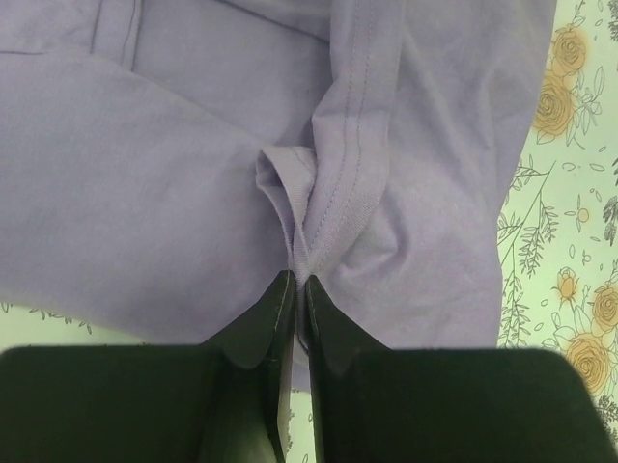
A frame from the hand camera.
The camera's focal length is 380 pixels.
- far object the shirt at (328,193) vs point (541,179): Point (541,179)
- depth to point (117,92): 6.7 inches
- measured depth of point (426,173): 7.4 inches
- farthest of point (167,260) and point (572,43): Point (572,43)
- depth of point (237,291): 7.2 inches
